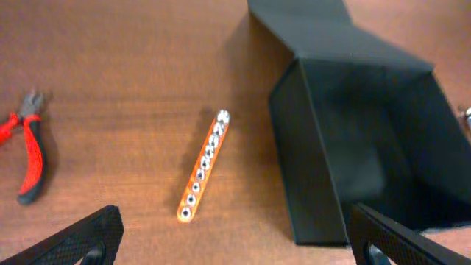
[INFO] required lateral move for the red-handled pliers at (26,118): left
